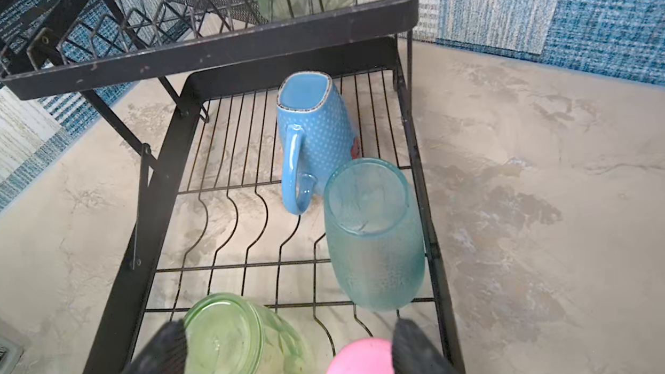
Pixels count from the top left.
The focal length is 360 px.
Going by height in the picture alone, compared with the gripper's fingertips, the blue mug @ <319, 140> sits higher.
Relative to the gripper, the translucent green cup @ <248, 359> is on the left.
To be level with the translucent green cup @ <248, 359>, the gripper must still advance 0.087m.
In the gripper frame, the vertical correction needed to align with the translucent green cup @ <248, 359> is 0.133m down.
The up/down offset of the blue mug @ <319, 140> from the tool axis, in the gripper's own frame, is 0.061m down.
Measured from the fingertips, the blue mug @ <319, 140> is 0.246m away.
